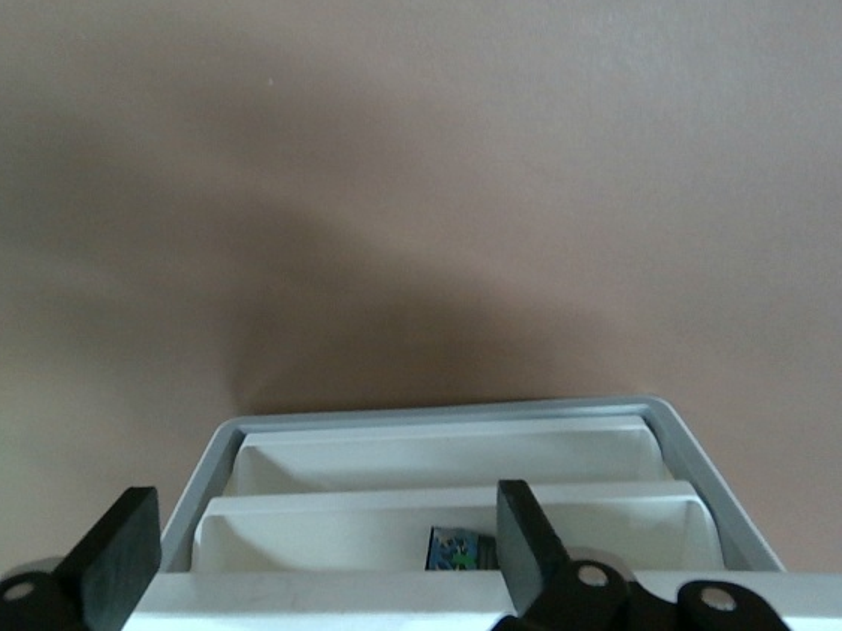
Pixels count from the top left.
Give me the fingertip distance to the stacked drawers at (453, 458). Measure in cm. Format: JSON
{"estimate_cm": 20.1}
